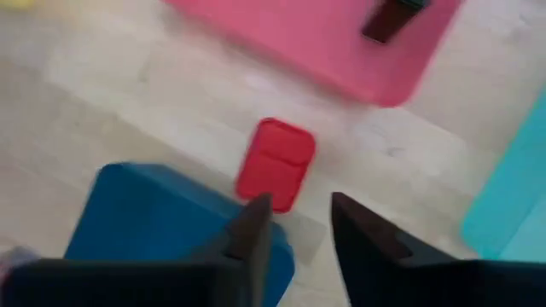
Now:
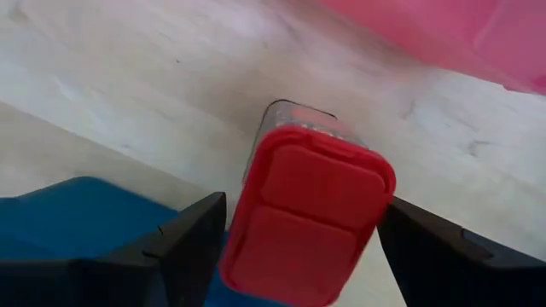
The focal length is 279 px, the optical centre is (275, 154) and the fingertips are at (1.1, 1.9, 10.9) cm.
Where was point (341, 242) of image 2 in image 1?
[292, 172]
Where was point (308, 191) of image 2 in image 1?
[276, 145]
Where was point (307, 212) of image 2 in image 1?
[276, 156]
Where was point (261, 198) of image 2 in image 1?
[256, 147]
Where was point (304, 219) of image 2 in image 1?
[274, 159]
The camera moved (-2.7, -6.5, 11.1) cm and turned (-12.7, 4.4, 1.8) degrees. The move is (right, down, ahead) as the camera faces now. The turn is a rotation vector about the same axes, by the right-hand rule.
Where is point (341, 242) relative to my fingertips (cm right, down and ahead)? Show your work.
Match in image 1: (292, 172)
Lens distortion: small
With the camera's turn undone = (292, 172) rotated by (12.7, -4.4, -1.8) degrees = (270, 110)
Shift in y = 110 - 242 = -132 px
Pixels from centre = 110 - 154 = -44 px
Depth = (focal length · move down - pixels from centre · move ahead) / shift = (279 · (-6.5) - (-44) · 11.1) / (-132) = (-1813.5 - (-488.4)) / (-132) = -1325.1 / (-132) = 10.0 cm
Right of the camera = (x - centre x) · depth / focal length = (341 - 275) · 10.0 / 279 = 2.4 cm
Down from the camera = (y - centre y) · depth / focal length = (242 - 154) · 10.0 / 279 = 3.2 cm
Offset = (right, down, depth) - fingertips = (2.4, 3.2, 10.0) - (1.1, 1.9, 10.9) = (1.3, 1.3, -0.9) cm
Would the fingertips close on that exact spot? yes
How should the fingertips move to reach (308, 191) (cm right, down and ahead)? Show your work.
Match in image 1: (276, 145)
Lens distortion: small
With the camera's turn undone = (276, 145) rotated by (12.7, -4.4, -1.8) degrees = (253, 82)
Shift in y = 82 - 191 = -109 px
Pixels from centre = 82 - 154 = -72 px
Depth = (focal length · move down - pixels from centre · move ahead) / shift = (279 · (-6.5) - (-72) · 11.1) / (-109) = (-1813.5 - (-799.2)) / (-109) = -1014.3 / (-109) = 9.3 cm
Right of the camera = (x - centre x) · depth / focal length = (308 - 275) · 9.3 / 279 = 1.1 cm
Down from the camera = (y - centre y) · depth / focal length = (191 - 154) · 9.3 / 279 = 1.2 cm
Offset = (right, down, depth) - fingertips = (1.1, 1.2, 9.3) - (1.1, 1.9, 10.9) = (0.0, -0.7, -1.6) cm
Would the fingertips close on that exact spot? maybe
